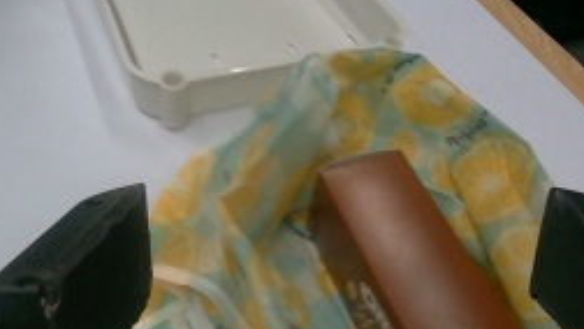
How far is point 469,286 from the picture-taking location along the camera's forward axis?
221 mm

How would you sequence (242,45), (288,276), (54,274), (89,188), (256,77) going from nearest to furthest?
(54,274)
(288,276)
(89,188)
(256,77)
(242,45)

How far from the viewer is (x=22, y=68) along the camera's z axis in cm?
34.1

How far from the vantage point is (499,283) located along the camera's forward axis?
0.26m

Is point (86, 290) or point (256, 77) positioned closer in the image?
point (86, 290)

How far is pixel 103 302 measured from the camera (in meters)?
0.07

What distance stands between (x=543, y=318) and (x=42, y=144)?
0.29 meters

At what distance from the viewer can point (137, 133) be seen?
0.32 meters

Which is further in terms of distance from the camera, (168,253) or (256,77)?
(256,77)

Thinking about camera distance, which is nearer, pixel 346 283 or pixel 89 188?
pixel 346 283

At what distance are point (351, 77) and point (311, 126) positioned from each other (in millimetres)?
64

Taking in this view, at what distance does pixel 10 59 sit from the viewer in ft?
1.13

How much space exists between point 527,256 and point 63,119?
0.914 feet

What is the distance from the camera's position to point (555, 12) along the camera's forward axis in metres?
1.61

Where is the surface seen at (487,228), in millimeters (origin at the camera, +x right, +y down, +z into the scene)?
(102, 33, 262)

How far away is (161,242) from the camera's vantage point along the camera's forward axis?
0.846ft

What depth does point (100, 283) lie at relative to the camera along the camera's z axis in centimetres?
7.4

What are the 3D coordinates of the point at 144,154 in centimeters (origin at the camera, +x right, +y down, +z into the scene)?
(-9.1, -0.6, 31.1)

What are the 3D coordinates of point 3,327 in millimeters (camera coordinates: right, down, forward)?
(-36, 21, 62)

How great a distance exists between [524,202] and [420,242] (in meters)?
0.07

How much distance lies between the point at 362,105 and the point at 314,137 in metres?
0.08

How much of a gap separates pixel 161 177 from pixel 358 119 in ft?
0.41

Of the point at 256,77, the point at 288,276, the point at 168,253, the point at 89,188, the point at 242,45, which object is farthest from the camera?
the point at 242,45
